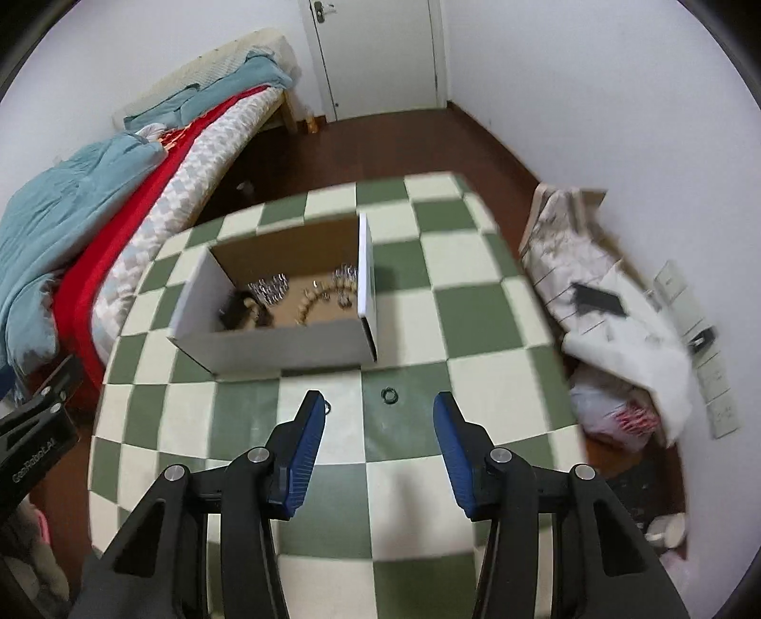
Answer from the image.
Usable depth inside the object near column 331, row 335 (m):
0.069 metres
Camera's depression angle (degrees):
54°
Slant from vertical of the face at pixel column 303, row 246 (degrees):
4°
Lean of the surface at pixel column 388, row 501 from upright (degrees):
90°
